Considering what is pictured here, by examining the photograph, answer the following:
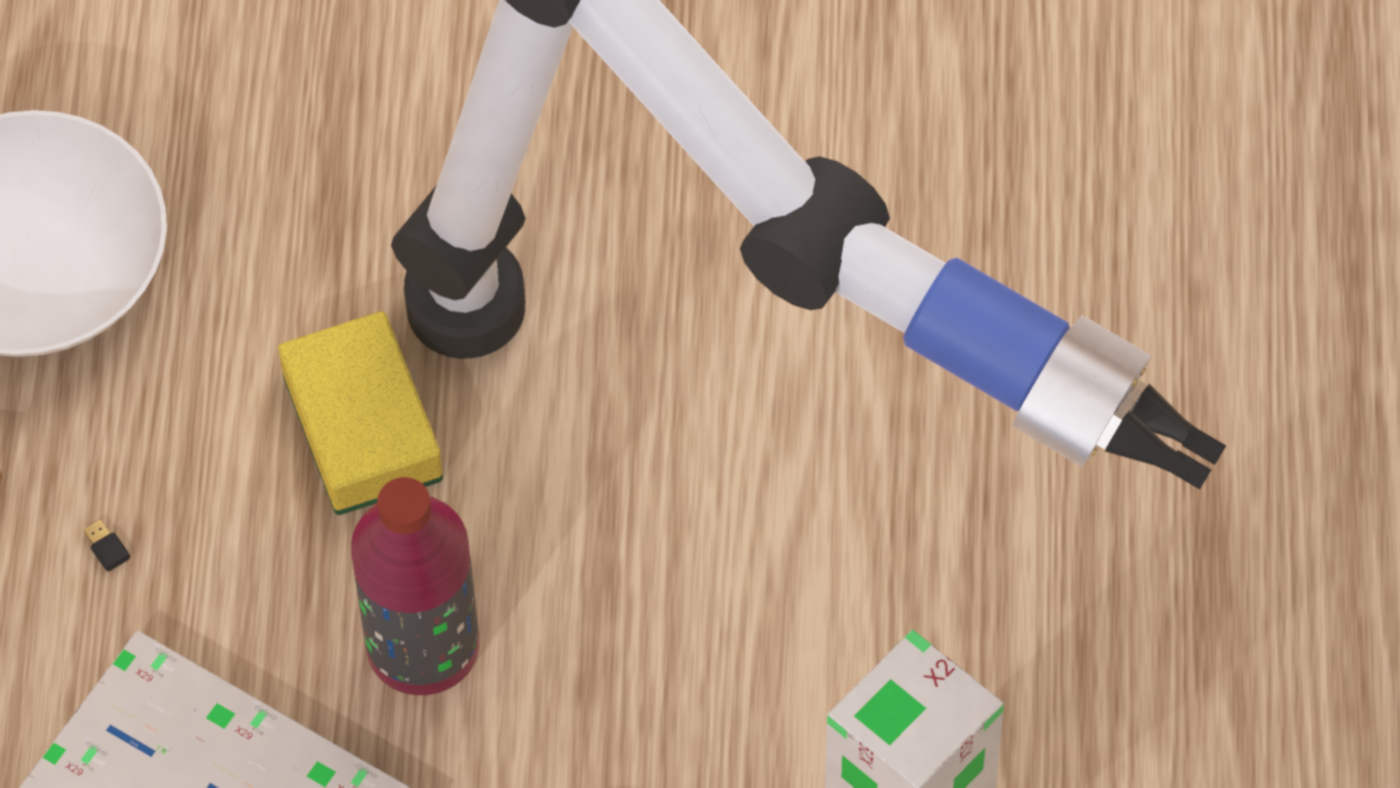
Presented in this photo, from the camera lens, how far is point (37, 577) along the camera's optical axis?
10.173ft

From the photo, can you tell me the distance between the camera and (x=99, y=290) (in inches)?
125.60

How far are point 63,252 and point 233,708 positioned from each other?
346 millimetres

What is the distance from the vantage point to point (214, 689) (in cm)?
304.0

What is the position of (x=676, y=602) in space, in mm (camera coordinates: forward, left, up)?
(3088, 14, -126)

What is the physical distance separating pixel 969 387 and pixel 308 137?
17.84 inches

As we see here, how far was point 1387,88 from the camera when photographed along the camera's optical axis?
325.7cm

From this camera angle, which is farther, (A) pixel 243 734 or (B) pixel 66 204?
(B) pixel 66 204

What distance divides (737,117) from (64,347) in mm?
573

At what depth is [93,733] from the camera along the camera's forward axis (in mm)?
3027

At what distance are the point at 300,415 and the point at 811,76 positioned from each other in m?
0.405

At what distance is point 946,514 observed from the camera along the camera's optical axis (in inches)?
122.63

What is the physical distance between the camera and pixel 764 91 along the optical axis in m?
3.261

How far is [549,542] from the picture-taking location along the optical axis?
310.8cm

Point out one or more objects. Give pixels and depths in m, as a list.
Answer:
- bottle (415, 590): 2.943 m

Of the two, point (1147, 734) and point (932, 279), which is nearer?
point (932, 279)

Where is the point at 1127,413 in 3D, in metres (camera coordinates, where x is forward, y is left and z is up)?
(2.701, -0.225, -0.010)

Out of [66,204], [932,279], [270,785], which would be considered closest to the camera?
[932,279]
